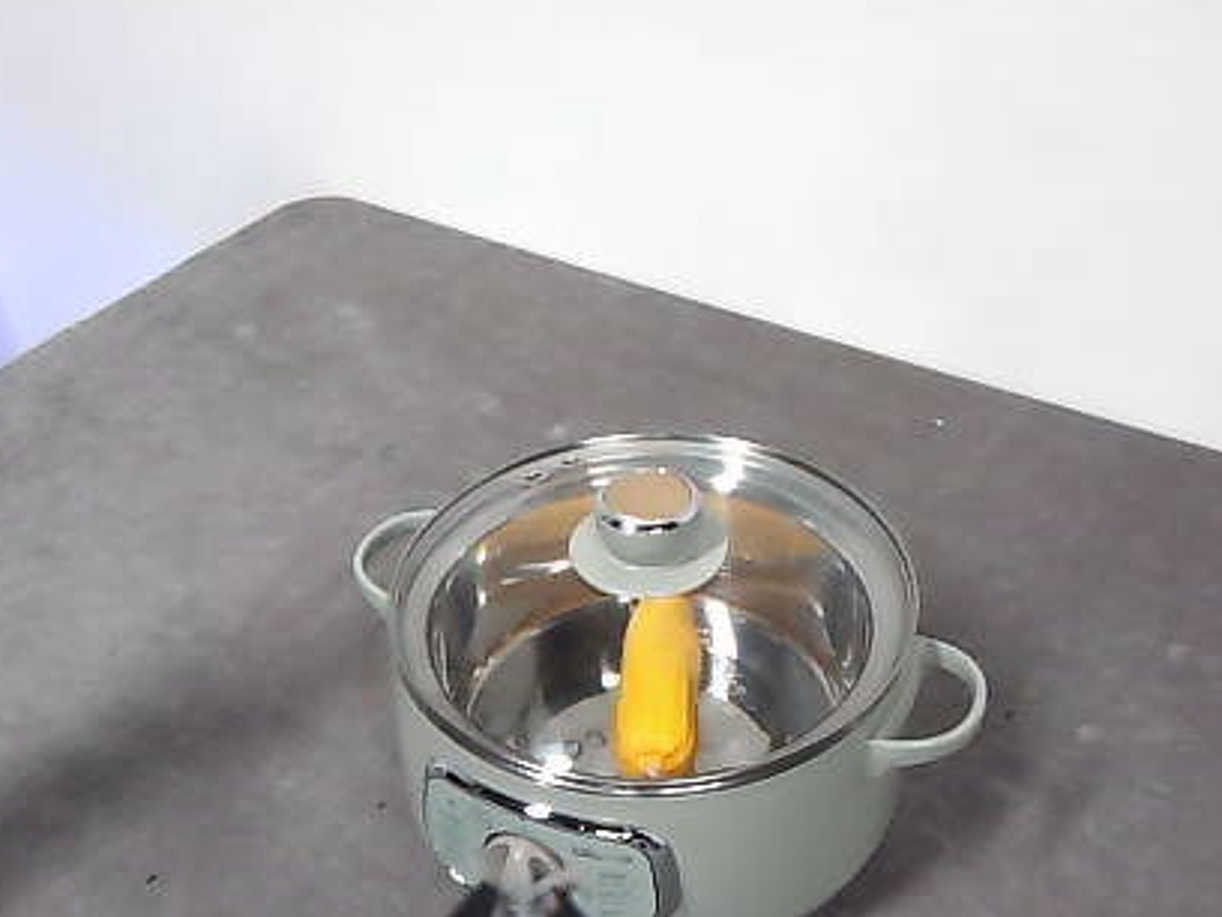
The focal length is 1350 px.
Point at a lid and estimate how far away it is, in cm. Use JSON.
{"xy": [654, 579], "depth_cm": 57.5}
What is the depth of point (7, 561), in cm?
87.1
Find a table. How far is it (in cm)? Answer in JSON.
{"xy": [61, 690], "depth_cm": 78.5}
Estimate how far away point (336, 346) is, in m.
1.027
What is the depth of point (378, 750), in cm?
73.6
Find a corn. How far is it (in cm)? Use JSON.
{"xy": [657, 690], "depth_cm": 62.6}
